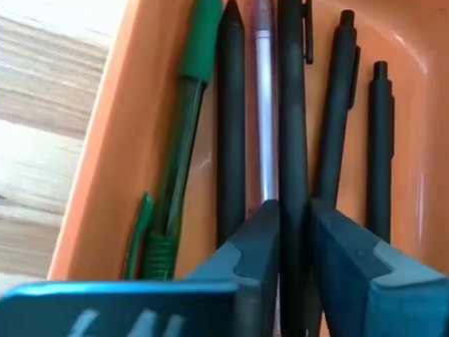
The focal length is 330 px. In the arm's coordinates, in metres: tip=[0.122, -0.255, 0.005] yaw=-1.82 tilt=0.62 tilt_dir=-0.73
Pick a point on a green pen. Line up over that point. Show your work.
Green pen: pixel (191, 107)
Going straight down, the gripper lands at: (298, 212)
Gap right in the image ≈ -0.037 m
Gap up in the image ≈ 0.034 m
Image right, in the arm's axes = (cos(yaw), sin(yaw)) = (cos(-1.82), sin(-1.82)) = (-0.247, -0.969)
Image up, in the arm's axes = (-sin(yaw), cos(yaw)) = (0.969, -0.247)
Move = gap right · image right + gap up · image up = -0.037 · (-0.247, -0.969) + 0.034 · (0.969, -0.247) = (0.042, 0.027) m
Goal = tip + move = (0.122, -0.255) + (0.042, 0.027) = (0.164, -0.228) m
Distance to move = √(0.042² + 0.027²) = 0.050 m
Lined up already (within 0.02 m)? 0.050 ≥ 0.02, so no
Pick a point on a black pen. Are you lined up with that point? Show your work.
Black pen: pixel (290, 96)
Going straight down, the gripper lands at: (298, 212)
Gap right in the image ≈ -0.005 m
Gap up in the image ≈ 0.038 m
Image right, in the arm's axes = (cos(yaw), sin(yaw)) = (cos(-1.82), sin(-1.82)) = (-0.247, -0.969)
Image up, in the arm's axes = (-sin(yaw), cos(yaw)) = (0.969, -0.247)
Move = gap right · image right + gap up · image up = -0.005 · (-0.247, -0.969) + 0.038 · (0.969, -0.247) = (0.038, -0.005) m
Goal = tip + move = (0.122, -0.255) + (0.038, -0.005) = (0.160, -0.260) m
Distance to move = √(0.038² + (-0.005)²) = 0.038 m
Lined up (within 0.02 m)? 0.038 ≥ 0.02, so no
